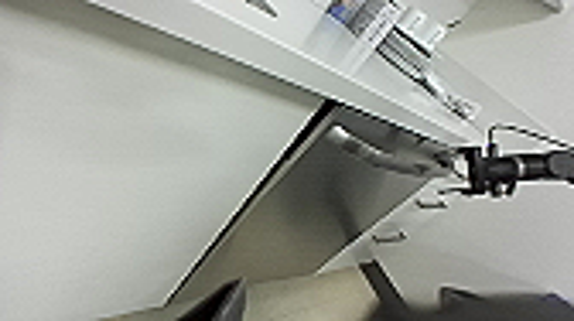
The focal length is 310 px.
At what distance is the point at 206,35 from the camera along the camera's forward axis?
0.297 metres

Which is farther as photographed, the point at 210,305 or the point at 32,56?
the point at 32,56

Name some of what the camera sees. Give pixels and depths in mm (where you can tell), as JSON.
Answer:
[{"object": "handle", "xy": [384, 155], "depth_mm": 596}, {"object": "steel door", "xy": [316, 206]}]

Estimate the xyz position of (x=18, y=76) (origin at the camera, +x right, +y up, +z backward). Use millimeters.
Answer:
(-256, 80, -296)

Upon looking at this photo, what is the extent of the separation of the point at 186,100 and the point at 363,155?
33.3cm

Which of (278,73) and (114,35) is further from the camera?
(278,73)

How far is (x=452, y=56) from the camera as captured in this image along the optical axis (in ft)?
4.735

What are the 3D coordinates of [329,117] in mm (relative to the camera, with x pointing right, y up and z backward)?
(70, 70, -507)

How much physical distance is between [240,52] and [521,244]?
53.65 inches

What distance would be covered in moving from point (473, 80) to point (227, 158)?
129.8cm

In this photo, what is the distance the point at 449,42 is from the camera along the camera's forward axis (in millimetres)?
1461

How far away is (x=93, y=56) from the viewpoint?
307 mm

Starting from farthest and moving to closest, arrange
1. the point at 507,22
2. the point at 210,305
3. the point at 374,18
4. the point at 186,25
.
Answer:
1. the point at 507,22
2. the point at 374,18
3. the point at 186,25
4. the point at 210,305

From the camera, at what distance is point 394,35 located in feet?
3.629

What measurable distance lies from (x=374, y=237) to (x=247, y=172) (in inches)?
34.08

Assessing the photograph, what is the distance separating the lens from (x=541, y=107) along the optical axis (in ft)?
3.952

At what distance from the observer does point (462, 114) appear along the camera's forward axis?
129.2cm

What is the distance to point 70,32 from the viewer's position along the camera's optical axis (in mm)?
284
